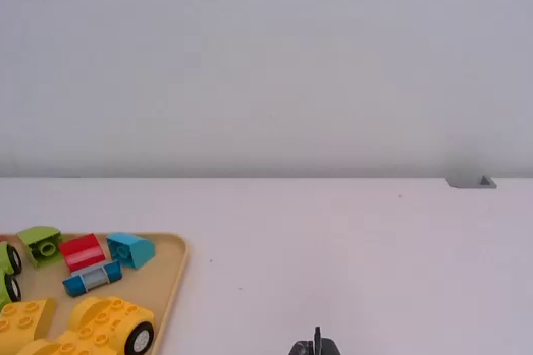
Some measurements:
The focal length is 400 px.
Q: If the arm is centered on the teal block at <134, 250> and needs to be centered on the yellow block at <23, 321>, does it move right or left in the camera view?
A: Left.
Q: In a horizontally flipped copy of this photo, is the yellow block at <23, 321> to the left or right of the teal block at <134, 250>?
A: Right.
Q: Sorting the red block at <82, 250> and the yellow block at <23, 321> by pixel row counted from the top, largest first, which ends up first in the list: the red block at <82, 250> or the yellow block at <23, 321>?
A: The yellow block.
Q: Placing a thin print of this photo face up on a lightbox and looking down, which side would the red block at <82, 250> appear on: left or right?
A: Left.
